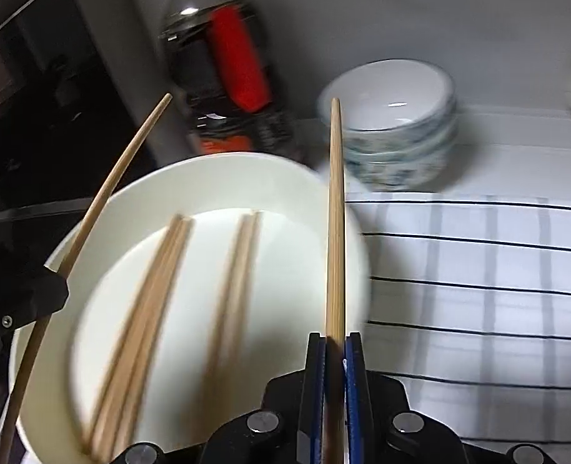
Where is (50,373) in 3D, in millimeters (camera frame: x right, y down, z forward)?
(-209, 116, 273)

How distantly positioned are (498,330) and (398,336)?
7.4 cm

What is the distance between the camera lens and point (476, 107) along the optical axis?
0.357 metres

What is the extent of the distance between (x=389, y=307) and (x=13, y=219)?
0.694 m

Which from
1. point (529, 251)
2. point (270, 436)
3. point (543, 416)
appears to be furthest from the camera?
point (529, 251)

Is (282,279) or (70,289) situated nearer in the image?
(282,279)

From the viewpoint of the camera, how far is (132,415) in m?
0.242

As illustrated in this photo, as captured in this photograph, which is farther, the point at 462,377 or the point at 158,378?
the point at 158,378

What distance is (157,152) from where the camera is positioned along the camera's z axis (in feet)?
1.415

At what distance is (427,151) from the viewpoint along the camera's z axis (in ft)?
0.963

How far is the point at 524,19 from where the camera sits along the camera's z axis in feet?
0.885

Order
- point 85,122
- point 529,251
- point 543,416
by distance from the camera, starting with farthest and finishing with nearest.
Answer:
1. point 85,122
2. point 529,251
3. point 543,416

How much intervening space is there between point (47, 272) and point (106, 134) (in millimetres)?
309

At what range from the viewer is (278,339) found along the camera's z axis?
25.8cm

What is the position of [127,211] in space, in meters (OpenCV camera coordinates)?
(-0.154, -0.021, 0.353)

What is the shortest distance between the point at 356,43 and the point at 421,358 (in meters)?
0.299

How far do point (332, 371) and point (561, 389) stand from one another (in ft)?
0.643

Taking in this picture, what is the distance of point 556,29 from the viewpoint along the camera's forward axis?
261 millimetres

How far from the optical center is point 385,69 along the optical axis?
1.092 ft

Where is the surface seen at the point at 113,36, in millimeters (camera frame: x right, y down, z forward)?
(-188, -208, 343)

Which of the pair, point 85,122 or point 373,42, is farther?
point 85,122

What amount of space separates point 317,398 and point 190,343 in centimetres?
20.9

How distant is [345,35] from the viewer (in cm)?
34.7
